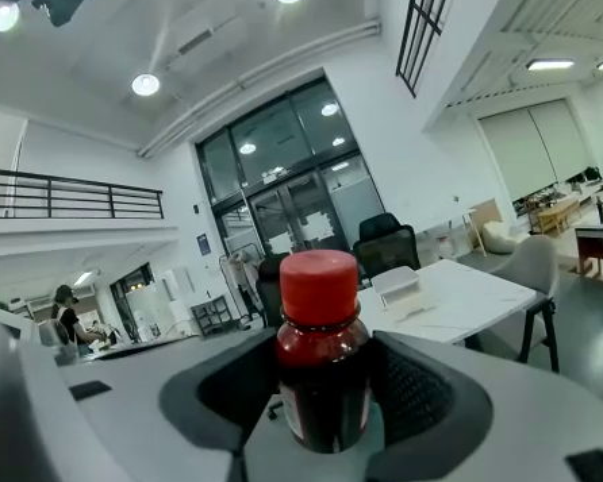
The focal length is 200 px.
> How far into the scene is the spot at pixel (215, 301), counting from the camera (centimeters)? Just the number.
427
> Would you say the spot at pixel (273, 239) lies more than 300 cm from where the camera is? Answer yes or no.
Yes
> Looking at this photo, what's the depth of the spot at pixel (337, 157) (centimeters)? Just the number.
371
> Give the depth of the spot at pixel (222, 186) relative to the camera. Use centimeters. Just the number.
451
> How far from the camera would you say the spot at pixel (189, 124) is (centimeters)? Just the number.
395
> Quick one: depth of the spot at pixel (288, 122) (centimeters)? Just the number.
400
